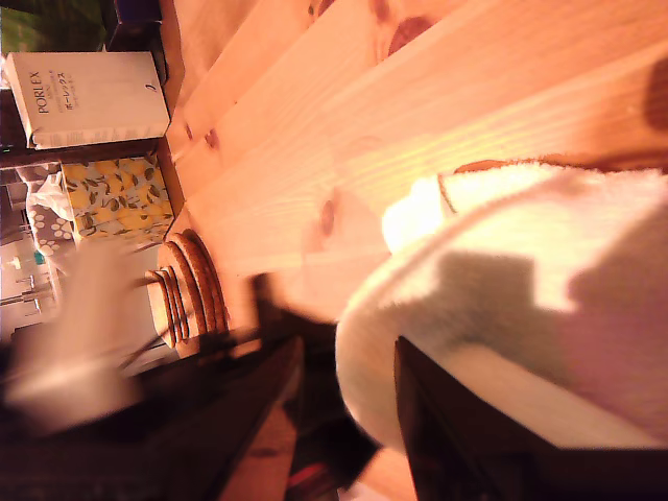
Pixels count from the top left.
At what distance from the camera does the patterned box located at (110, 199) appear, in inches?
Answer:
Maybe 25.9 in.
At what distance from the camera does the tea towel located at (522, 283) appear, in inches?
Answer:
Maybe 7.7 in.
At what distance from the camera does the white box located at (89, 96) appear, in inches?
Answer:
Maybe 22.3 in.
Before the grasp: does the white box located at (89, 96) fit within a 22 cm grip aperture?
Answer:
yes
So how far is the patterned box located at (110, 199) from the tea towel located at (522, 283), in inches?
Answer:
That's roughly 24.0 in.
